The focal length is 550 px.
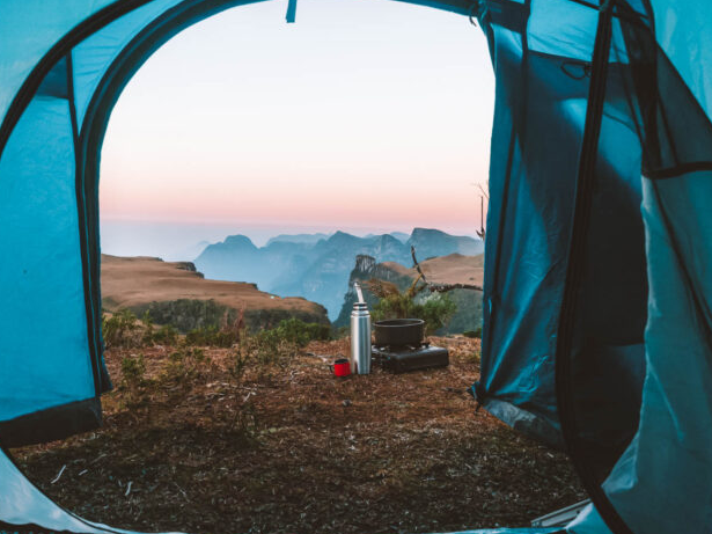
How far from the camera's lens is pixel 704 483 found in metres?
1.35

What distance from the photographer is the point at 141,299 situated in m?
8.61

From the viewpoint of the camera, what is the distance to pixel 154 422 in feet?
9.40

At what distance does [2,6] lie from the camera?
1.52 metres

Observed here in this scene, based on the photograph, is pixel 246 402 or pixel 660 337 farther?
pixel 246 402

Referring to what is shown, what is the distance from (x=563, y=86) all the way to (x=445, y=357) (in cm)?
208

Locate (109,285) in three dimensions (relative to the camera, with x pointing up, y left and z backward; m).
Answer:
(-0.40, 5.26, -11.27)

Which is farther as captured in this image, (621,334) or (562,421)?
(621,334)

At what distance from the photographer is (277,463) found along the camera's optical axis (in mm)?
2432

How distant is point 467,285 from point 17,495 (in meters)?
5.73

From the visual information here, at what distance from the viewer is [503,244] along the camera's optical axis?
9.89 feet

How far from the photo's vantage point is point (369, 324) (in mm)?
3847

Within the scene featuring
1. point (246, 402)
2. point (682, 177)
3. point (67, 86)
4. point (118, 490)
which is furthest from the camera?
point (246, 402)

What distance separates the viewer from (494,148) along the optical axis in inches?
116

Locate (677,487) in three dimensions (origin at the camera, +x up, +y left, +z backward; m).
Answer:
(-0.51, -0.74, -1.37)

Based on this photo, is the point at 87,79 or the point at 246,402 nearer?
the point at 87,79

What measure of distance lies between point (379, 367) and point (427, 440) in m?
1.27

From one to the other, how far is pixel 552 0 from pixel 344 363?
7.98 feet

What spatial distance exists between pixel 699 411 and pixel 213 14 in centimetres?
248

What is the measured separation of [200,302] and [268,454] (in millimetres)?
5657

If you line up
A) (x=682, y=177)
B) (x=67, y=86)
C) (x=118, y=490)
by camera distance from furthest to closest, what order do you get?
(x=67, y=86), (x=118, y=490), (x=682, y=177)

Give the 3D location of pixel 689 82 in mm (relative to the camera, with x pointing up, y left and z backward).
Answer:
(435, -780, -1394)

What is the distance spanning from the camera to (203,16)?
2.61m
